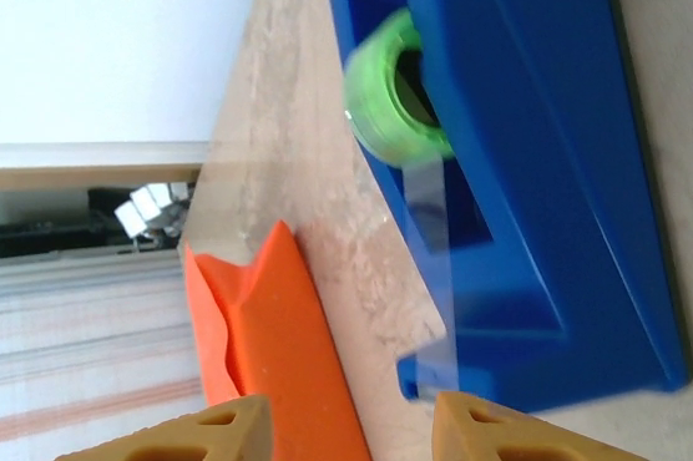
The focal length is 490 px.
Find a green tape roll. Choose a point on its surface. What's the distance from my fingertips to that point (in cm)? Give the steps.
Where the fingertips would meet: at (354, 415), depth: about 9.4 cm
Green tape roll: at (391, 116), depth: about 12.7 cm
Ahead = object depth - fingertip depth = 12.7 - 9.4 = 3.3 cm
Right of the fingertips: about 1.0 cm
Down from the fingertips: about -6.6 cm
Straight-line distance = sqrt(ahead^2 + right^2 + down^2) = sqrt(3.3^2 + 1.0^2 + (-6.6)^2) = 7.4 cm
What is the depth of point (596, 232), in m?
0.13
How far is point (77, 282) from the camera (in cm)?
90.4
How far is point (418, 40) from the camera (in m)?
0.13
